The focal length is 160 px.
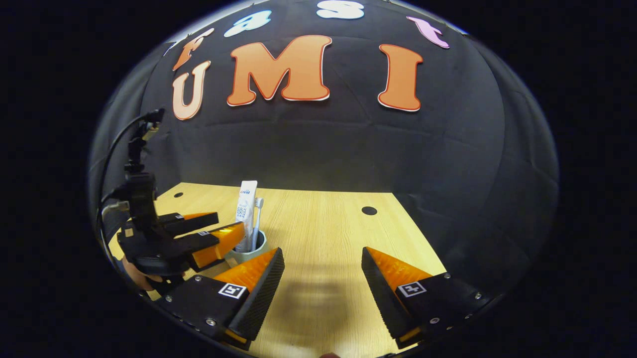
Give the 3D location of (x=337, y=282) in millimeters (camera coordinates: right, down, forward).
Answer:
(33, 206, 241)

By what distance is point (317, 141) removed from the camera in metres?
0.501

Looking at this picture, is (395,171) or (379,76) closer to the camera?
(379,76)

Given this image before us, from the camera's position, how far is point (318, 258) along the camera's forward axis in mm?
303

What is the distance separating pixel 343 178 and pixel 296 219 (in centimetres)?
24.2

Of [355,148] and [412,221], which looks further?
[355,148]

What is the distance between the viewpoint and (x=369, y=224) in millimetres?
412

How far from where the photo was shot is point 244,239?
0.775 feet

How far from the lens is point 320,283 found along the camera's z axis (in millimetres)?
240

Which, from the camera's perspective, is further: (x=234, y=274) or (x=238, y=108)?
(x=238, y=108)

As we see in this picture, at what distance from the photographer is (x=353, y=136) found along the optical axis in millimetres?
481

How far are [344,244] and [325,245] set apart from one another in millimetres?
44

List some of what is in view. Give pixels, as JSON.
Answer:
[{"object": "white toothbrush", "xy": [257, 219]}, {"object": "cup", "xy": [247, 254]}]

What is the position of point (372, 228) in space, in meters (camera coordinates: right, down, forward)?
(0.140, 0.136, 0.394)

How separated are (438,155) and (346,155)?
1.160 feet

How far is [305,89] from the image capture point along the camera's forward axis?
1.314 feet

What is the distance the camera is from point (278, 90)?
0.405m

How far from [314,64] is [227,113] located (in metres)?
0.346
